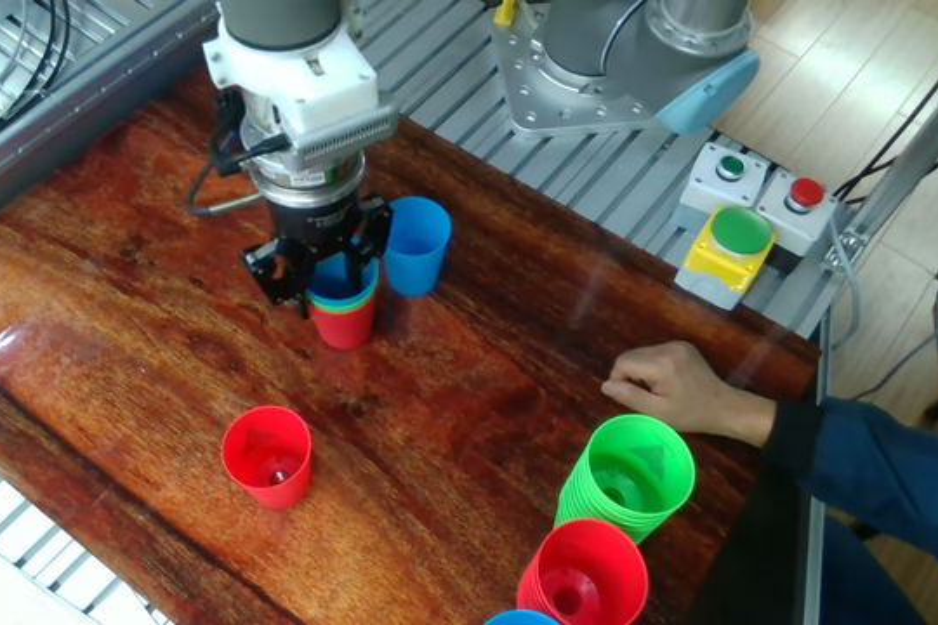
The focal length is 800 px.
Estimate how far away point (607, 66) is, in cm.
92.8
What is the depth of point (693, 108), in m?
0.860
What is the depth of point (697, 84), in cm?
84.9
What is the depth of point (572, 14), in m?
0.930
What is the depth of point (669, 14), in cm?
82.0
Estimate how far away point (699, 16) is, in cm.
79.8
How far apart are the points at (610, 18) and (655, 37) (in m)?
0.081
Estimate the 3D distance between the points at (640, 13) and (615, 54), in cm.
5.0
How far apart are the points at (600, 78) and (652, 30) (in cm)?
15.5
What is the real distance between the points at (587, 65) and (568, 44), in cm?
3.5
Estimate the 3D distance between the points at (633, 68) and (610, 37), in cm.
4.6
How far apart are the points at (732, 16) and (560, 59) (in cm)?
24.2
